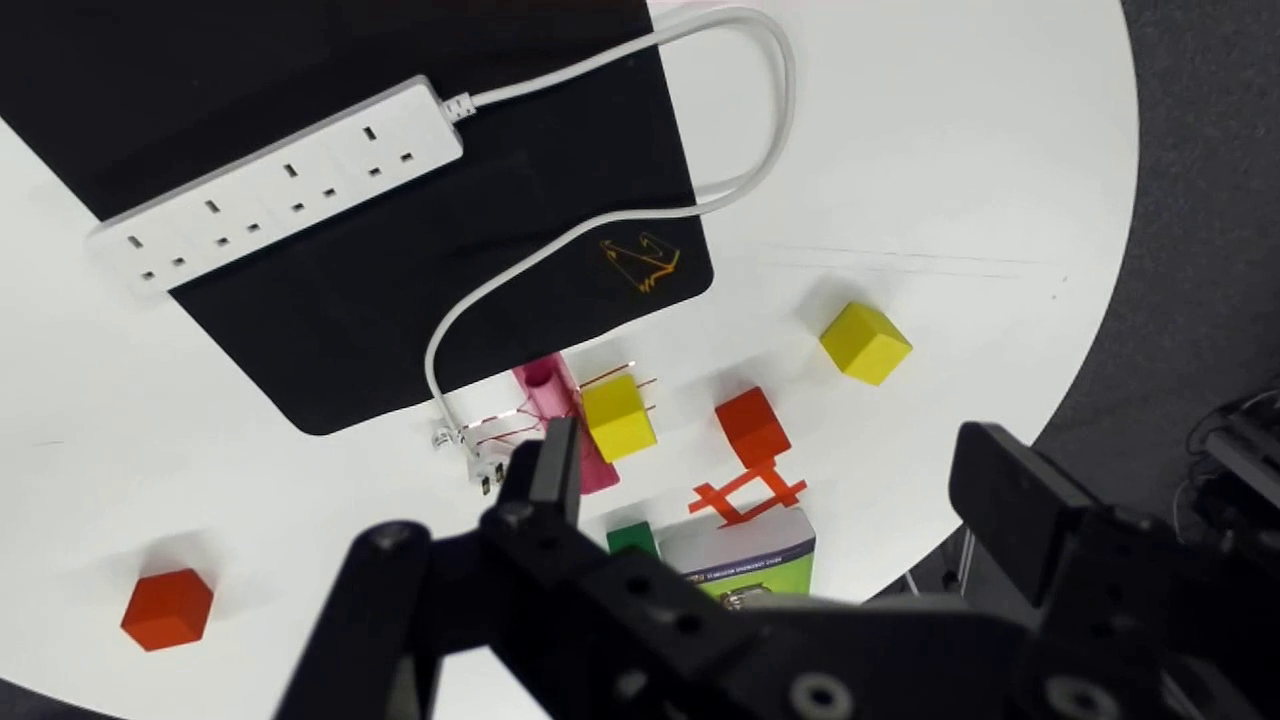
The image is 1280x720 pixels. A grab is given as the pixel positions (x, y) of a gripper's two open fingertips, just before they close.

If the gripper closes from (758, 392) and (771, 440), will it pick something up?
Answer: Yes

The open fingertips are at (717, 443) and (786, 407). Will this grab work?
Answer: Yes

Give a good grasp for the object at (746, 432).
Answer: [[719, 440], [782, 407]]

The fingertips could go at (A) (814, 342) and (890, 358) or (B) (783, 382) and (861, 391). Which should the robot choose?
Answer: A

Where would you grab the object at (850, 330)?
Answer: [[820, 357], [901, 320]]

